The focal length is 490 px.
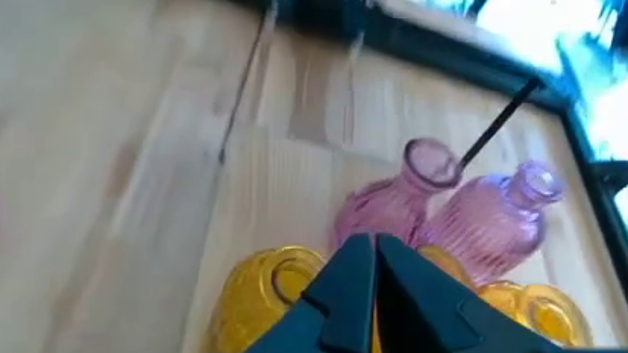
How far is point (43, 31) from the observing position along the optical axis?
1.516 ft

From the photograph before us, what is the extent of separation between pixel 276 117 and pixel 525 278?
0.289 m

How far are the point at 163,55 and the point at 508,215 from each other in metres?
0.364

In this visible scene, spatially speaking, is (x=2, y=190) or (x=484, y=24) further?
(x=484, y=24)

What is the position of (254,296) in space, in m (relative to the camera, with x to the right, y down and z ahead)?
(-0.027, 0.055, 0.227)

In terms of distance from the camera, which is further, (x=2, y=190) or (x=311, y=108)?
(x=311, y=108)

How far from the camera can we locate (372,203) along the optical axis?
1.045 feet

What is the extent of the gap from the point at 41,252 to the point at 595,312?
48.5cm

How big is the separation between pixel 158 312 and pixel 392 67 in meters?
0.419

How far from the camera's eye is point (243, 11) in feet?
1.934

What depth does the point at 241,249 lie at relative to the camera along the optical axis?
0.337 m

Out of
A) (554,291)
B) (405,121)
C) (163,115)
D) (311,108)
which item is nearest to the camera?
(554,291)

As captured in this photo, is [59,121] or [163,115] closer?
[59,121]

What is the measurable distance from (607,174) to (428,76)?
0.835ft

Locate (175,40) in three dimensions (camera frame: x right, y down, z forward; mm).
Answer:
(-144, -142, 516)

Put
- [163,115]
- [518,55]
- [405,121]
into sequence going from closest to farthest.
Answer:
[163,115]
[405,121]
[518,55]

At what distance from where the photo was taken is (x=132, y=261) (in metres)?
0.354

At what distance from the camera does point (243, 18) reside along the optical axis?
22.79 inches

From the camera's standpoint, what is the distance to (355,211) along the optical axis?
1.086 ft

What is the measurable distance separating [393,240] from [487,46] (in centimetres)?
69.0

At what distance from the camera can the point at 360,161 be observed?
1.404ft

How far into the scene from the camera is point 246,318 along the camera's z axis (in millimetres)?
232

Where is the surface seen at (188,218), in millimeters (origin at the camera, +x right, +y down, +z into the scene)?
(-98, 33, 391)
